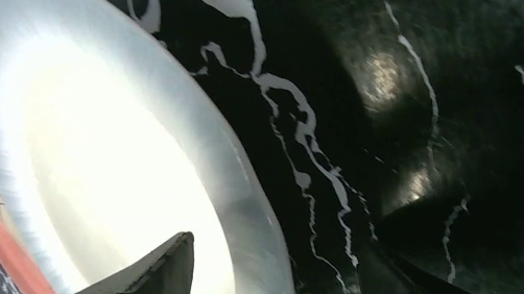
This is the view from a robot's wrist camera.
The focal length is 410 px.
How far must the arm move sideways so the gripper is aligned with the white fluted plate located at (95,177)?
3.6 inches to the left.
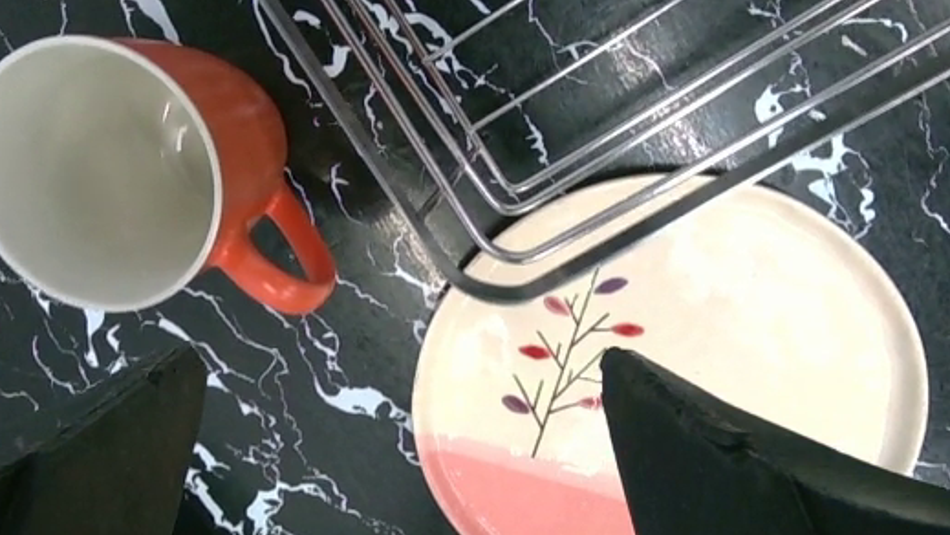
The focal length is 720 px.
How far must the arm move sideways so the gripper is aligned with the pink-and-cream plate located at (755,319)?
5.5 inches to the right.
